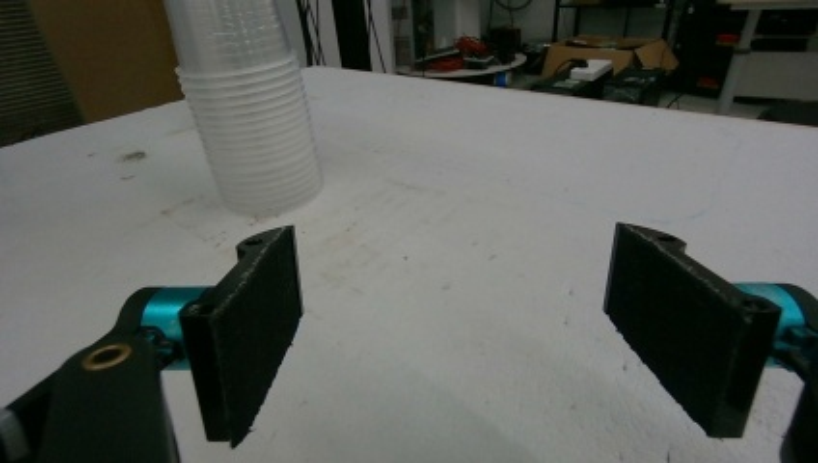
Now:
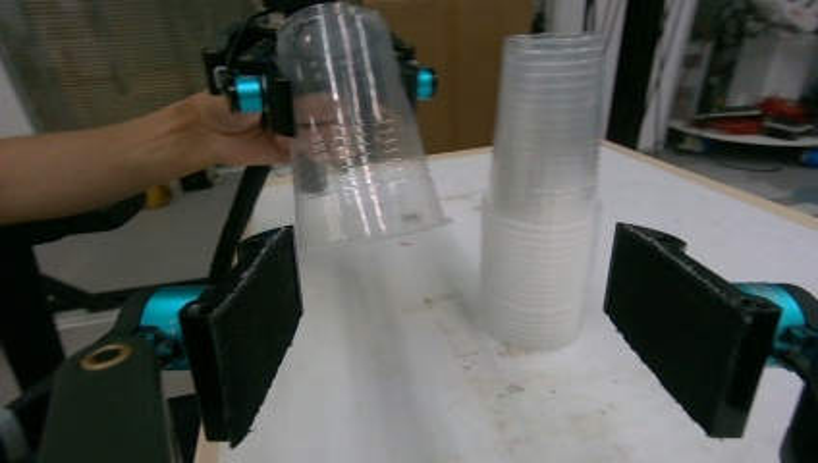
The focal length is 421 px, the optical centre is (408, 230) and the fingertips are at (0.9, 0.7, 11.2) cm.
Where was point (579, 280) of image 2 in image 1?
[305, 130]
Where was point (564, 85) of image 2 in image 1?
out of view
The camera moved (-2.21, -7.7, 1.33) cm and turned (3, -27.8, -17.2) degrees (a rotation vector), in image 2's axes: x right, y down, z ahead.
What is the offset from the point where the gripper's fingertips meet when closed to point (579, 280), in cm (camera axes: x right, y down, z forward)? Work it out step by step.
Match in image 1: (305, 130)
Lens distortion: small
Without the rotation = (305, 130) rotated by (-3, 27.8, 17.2) degrees = (542, 157)
Shift in y = 157 - 280 = -123 px
Pixels from centre = 157 - 230 = -73 px
Depth = (focal length * move down - pixels from centre * move ahead) / shift = (421 * (-7.7) - (-73) * 1.33) / (-123) = (-3241.7 - (-97.09)) / (-123) = -3144.61 / (-123) = 25.6 cm
Right of the camera = (x - centre x) * depth / focal length = (579 - 408) * 25.6 / 421 = 10.4 cm
Down from the camera = (y - centre y) * depth / focal length = (280 - 230) * 25.6 / 421 = 3.0 cm
From the fingertips = (right, down, depth) - fingertips = (10.4, 3.0, 25.6) - (0.9, 0.7, 11.2) = (9.5, 2.3, 14.4) cm
Is that point where the fingertips would close? no
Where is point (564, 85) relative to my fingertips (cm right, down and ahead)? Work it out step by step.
Match in image 1: out of view, so can't triangulate
Depth by eye ≈ 20.2 cm
Right of the camera = (x - centre x) * depth / focal length = (564 - 408) * 20.2 / 421 = 7.5 cm
Down from the camera = (y - centre y) * depth / focal length = (85 - 230) * 20.2 / 421 = -7.0 cm
From the fingertips = (right, down, depth) - fingertips = (7.5, -7.0, 20.2) - (0.9, 0.7, 11.2) = (6.6, -7.7, 9.0) cm
Is that point where the fingertips would close? no
